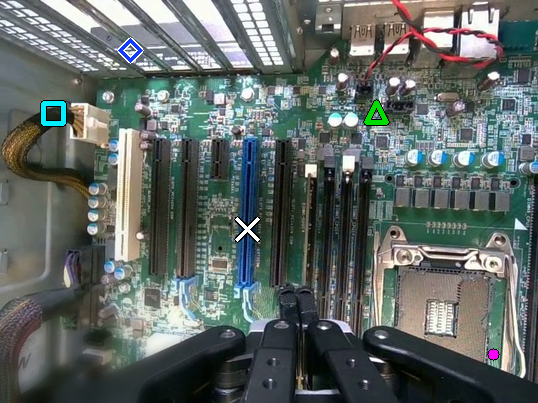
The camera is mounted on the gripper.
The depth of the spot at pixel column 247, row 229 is 8.0 inches.
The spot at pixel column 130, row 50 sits 7.3 inches from the camera.
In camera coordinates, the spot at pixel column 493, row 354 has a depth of 7.3 inches.
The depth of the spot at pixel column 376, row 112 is 7.7 inches.
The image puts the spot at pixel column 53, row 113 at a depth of 6.9 inches.
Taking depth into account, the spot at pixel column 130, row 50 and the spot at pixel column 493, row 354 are 10.5 inches apart.
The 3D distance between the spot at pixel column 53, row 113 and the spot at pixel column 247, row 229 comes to 4.9 inches.
